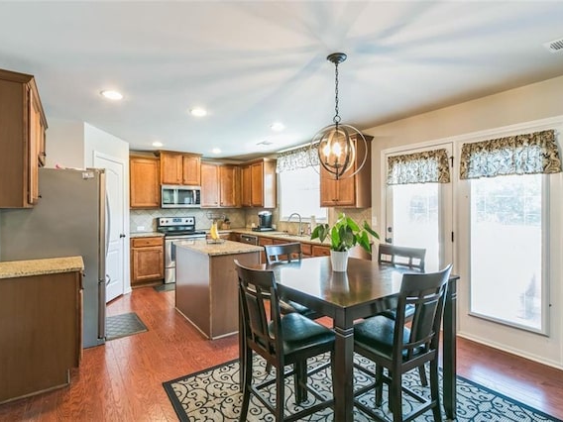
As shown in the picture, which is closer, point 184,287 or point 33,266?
point 33,266

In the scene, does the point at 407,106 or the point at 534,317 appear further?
the point at 407,106

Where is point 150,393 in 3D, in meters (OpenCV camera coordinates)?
(-0.98, 1.36, 2.32)

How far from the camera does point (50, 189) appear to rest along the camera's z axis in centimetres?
285

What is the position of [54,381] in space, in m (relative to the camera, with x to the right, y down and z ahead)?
(-1.74, 1.31, 2.37)

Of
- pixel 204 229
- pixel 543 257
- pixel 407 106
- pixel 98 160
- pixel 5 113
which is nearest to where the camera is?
pixel 5 113

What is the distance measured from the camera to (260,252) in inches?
140

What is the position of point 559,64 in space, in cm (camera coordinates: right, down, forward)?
(215, -113, 242)

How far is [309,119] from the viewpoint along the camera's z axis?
3.80 metres

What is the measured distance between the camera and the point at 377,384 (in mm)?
2071

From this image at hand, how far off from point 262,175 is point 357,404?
4.67 m

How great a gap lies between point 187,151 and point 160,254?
6.34 feet

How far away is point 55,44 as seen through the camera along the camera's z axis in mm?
2048

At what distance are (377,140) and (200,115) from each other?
229cm

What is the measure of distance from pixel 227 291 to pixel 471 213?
268cm

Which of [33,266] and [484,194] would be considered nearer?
[33,266]

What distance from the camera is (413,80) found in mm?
2693

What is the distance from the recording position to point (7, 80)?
7.09ft

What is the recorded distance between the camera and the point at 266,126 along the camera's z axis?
4104 mm

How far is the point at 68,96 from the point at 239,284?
8.41 feet

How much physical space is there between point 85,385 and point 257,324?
1639 millimetres

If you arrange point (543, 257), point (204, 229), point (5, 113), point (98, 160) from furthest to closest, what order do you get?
point (204, 229), point (98, 160), point (543, 257), point (5, 113)

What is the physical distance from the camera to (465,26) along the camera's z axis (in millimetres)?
1880
